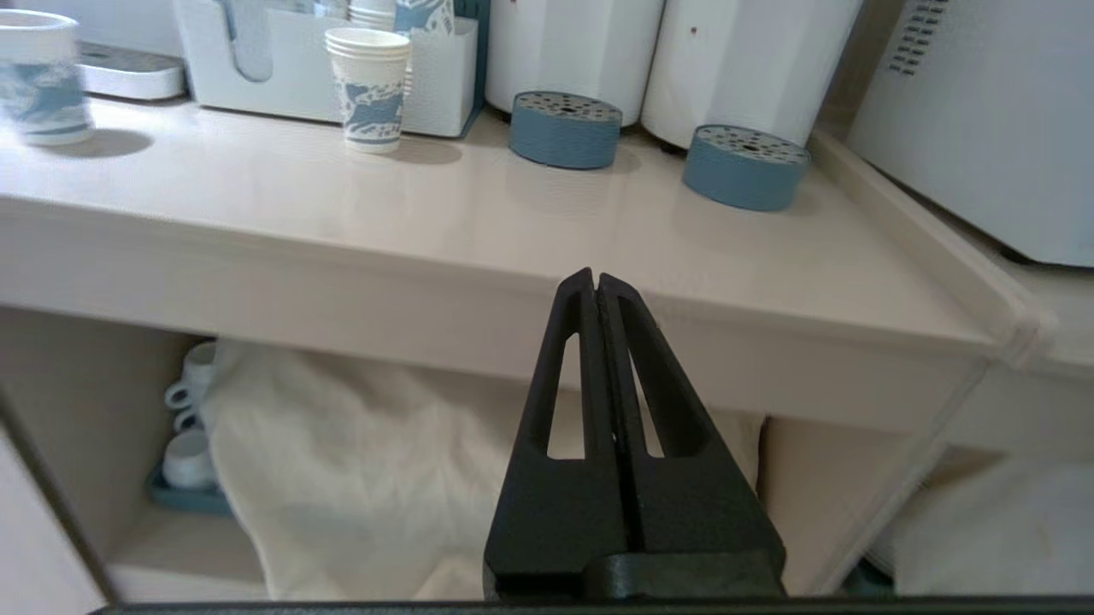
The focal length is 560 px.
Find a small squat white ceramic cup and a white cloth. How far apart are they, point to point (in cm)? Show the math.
Small squat white ceramic cup: at (188, 459), depth ≈ 70.5 cm
White cloth: at (362, 445), depth ≈ 66.9 cm
Offset in the image plane ≈ 23.7 cm
Depth offset = 70.5 - 66.9 = 3.6 cm
Straight-line distance = sqrt(offset in the image plane^2 + depth offset^2) = sqrt(23.7^2 + 3.6^2) = 24.0 cm
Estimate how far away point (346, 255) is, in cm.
38.9
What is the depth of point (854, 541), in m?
0.546
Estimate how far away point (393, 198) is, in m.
0.459
